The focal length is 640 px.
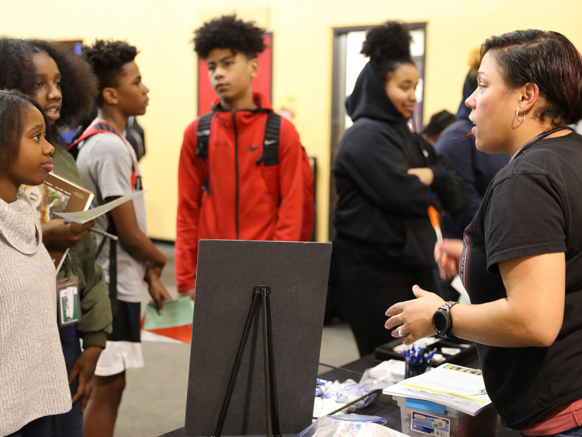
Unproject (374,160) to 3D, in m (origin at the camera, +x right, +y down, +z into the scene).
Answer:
(0.32, -0.22, 2.45)

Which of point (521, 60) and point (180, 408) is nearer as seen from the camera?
point (521, 60)

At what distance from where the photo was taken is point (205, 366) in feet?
4.32

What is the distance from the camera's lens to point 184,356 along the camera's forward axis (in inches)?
165

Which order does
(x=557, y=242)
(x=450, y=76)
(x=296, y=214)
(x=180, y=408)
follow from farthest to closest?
(x=450, y=76) → (x=180, y=408) → (x=296, y=214) → (x=557, y=242)

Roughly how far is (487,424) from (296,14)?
234 inches

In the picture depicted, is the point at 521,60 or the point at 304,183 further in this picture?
the point at 304,183

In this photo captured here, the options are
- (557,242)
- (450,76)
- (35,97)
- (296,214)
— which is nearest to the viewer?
(557,242)

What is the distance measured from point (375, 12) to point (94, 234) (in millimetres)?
5034

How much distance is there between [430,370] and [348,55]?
5.35 m

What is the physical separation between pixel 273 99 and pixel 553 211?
6.11 m

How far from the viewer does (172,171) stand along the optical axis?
783cm

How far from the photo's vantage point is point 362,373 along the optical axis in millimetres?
1848

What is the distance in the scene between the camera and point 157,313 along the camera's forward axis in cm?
231

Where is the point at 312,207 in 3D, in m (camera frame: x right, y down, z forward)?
(0.10, -0.05, 2.83)

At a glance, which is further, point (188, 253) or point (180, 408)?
point (180, 408)

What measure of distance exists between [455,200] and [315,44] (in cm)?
445

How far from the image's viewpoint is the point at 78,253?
1870mm

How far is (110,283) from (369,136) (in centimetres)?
110

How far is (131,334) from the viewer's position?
7.43ft

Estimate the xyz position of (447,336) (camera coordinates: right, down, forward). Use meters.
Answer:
(0.29, 0.22, 1.21)

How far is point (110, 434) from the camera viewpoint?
2.28 metres

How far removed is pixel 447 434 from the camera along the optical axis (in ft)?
4.34
